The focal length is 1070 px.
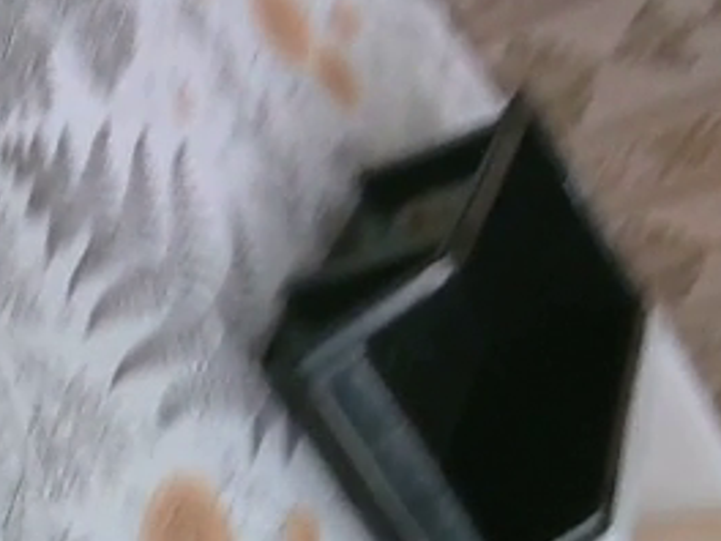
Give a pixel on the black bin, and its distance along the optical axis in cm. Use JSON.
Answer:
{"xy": [509, 315], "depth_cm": 52.2}

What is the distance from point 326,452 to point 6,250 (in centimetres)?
13.8

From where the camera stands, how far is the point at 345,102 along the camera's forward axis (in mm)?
498

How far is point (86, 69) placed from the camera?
35.6 cm

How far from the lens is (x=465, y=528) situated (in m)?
0.392

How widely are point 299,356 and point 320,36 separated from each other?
0.195 meters

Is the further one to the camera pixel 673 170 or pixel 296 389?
pixel 673 170

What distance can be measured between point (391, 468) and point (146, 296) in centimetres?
10.2

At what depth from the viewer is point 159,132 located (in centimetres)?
38.0

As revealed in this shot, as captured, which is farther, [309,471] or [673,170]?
[673,170]

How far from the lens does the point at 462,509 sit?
15.51 inches

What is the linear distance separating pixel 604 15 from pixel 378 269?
0.293m

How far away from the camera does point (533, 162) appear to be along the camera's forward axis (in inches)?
18.63

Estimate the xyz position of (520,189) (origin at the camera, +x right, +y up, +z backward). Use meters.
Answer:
(0.069, 0.036, -0.484)

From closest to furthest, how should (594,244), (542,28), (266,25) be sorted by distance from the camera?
(266,25) < (594,244) < (542,28)

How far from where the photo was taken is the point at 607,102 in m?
0.641

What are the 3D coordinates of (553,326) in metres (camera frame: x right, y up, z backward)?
(0.087, -0.025, -0.517)

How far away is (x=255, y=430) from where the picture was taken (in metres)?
0.381
